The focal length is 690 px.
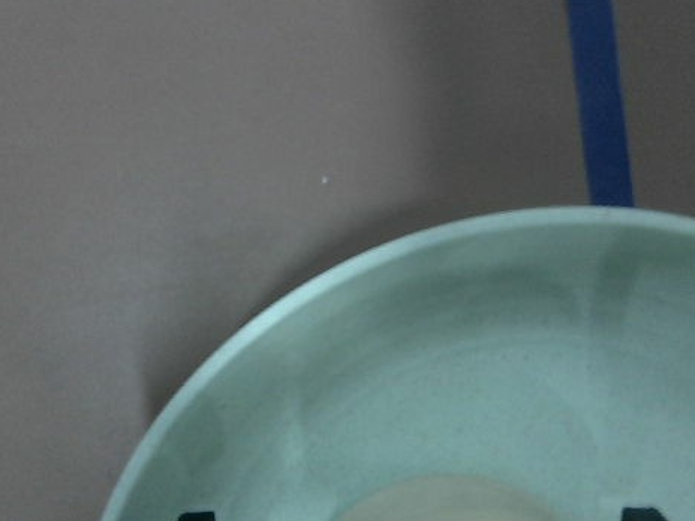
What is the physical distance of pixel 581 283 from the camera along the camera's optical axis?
147mm

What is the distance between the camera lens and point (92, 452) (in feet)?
0.535

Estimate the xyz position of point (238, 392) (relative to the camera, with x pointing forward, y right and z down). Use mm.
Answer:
(143, -22, 27)

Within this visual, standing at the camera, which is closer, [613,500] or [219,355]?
[219,355]

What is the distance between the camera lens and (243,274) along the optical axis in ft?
0.520

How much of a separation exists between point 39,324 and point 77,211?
28 millimetres

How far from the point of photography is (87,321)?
0.160 metres

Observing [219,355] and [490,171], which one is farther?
[490,171]

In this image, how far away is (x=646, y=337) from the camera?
154 millimetres

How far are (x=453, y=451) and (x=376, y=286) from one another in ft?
0.157

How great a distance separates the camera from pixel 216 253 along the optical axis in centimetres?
15.8

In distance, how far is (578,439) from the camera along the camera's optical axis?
159 millimetres

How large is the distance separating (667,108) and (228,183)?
100 millimetres

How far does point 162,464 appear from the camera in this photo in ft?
0.458

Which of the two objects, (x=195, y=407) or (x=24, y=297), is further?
(x=24, y=297)

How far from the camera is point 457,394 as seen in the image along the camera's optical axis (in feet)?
0.518

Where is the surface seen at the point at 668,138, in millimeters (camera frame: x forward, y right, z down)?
(155, 72, -27)

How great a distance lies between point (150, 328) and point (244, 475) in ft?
0.130

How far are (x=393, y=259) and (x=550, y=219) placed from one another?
0.103 feet

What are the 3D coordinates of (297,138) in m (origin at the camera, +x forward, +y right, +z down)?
(0.155, -0.011, -0.027)

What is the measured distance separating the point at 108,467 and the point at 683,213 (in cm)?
14.6
